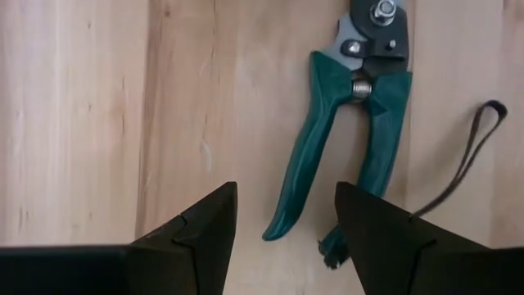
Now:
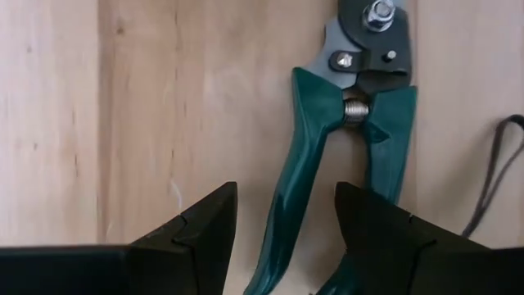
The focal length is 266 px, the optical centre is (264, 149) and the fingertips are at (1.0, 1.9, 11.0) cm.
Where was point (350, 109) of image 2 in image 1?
[356, 88]
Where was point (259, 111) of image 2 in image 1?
[281, 85]
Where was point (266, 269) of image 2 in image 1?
[281, 219]
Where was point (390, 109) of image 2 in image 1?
[390, 89]
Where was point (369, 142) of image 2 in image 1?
[371, 115]
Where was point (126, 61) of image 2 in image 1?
[171, 39]
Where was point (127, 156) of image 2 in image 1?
[167, 118]
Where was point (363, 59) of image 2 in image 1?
[369, 47]
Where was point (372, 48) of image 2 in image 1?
[376, 39]
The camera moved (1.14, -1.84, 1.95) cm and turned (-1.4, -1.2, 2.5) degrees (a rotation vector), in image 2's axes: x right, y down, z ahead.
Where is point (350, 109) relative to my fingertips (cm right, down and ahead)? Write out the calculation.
In image 1: (356, 88)
Lens distortion: small
Corrected for the turn = (356, 88) rotated by (1.4, 1.2, -2.5) degrees = (360, 76)
Parallax in y = 76 − 109 = -33 px
Pixels from centre = 76 − 149 = -73 px
Depth = (focal length × move down − pixels from centre × move ahead) / parallax = (266 × (-1.84) − (-73) × 1.95) / (-33) = (-489.44 − (-142.35)) / (-33) = -347.09 / (-33) = 10.5 cm
Right of the camera = (x − centre x) × depth / focal length = (350 − 264) × 10.5 / 266 = 3.4 cm
Down from the camera = (y − centre y) × depth / focal length = (109 − 149) × 10.5 / 266 = -1.6 cm
From the fingertips = (right, down, depth) − fingertips = (3.4, -1.6, 10.5) − (1.0, 1.9, 11.0) = (2.4, -3.5, -0.5) cm
Between the fingers? no
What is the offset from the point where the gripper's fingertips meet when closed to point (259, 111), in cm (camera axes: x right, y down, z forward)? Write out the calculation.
In image 1: (281, 85)
Lens distortion: small
Corrected for the turn = (281, 85) rotated by (1.4, 1.2, -2.5) degrees = (284, 77)
Parallax in y = 77 − 111 = -34 px
Pixels from centre = 77 − 149 = -72 px
Depth = (focal length × move down − pixels from centre × move ahead) / parallax = (266 × (-1.84) − (-72) × 1.95) / (-34) = (-489.44 − (-140.4)) / (-34) = -349.04 / (-34) = 10.3 cm
Right of the camera = (x − centre x) × depth / focal length = (259 − 264) × 10.3 / 266 = -0.2 cm
Down from the camera = (y − centre y) × depth / focal length = (111 − 149) × 10.3 / 266 = -1.5 cm
From the fingertips = (right, down, depth) − fingertips = (-0.2, -1.5, 10.3) − (1.0, 1.9, 11.0) = (-1.2, -3.4, -0.7) cm
Between the fingers? no
